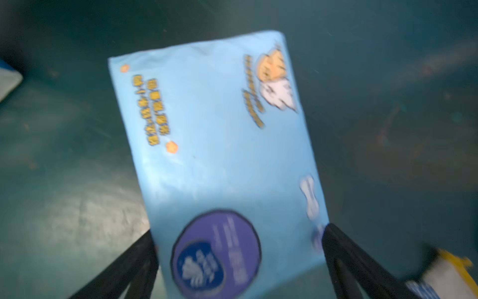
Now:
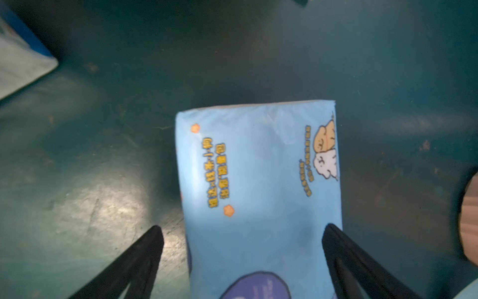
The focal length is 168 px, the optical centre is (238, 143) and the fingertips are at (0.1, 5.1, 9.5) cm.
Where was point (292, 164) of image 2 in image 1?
[234, 94]
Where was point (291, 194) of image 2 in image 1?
[241, 130]
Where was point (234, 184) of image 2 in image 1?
[173, 119]
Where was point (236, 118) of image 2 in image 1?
[167, 55]
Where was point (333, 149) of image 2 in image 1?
[285, 80]
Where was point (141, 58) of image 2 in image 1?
[96, 55]
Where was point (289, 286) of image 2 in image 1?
[255, 225]
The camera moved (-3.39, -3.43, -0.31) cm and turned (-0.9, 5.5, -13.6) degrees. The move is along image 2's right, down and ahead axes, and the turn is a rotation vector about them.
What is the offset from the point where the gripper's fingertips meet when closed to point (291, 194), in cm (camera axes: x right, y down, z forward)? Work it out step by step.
Same point in image 1: (241, 130)
Lens distortion: small
Without the rotation = (241, 130) rotated by (0.9, -5.5, 13.6) degrees = (228, 126)
Shift in y = 126 − 194 = -68 px
Pixels from centre = 126 − 143 = -17 px
Depth = (focal length × move down − pixels from centre × move ahead) ÷ shift = (168 × (-3.43) − (-17) × (-0.31)) ÷ (-68) = (-576.24 − 5.27) ÷ (-68) = -581.51 ÷ (-68) = 8.6 cm
Right of the camera ≈ 2.7 cm
Down from the camera ≈ 2.4 cm
From the fingertips = (right, down, depth) − fingertips = (2.7, 2.4, 8.6) − (0.1, 5.1, 9.5) = (2.6, -2.7, -0.9) cm
Between the fingers? no
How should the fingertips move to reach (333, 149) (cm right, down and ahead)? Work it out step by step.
Same point in image 1: (285, 80)
Lens distortion: small
Without the rotation = (285, 80) rotated by (0.9, -5.5, 13.6) degrees = (282, 89)
Shift in y = 89 − 149 = -60 px
Pixels from centre = 89 − 143 = -54 px
Depth = (focal length × move down − pixels from centre × move ahead) ÷ shift = (168 × (-3.43) − (-54) × (-0.31)) ÷ (-60) = (-576.24 − 16.74) ÷ (-60) = -592.98 ÷ (-60) = 9.9 cm
Right of the camera = (x − centre x) × depth ÷ focal length = (333 − 238) × 9.9 ÷ 168 = 5.6 cm
Down from the camera = (y − centre y) × depth ÷ focal length = (149 − 143) × 9.9 ÷ 168 = 0.4 cm
From the fingertips = (right, down, depth) − fingertips = (5.6, 0.4, 9.9) − (0.1, 5.1, 9.5) = (5.5, -4.7, 0.4) cm
Between the fingers? no
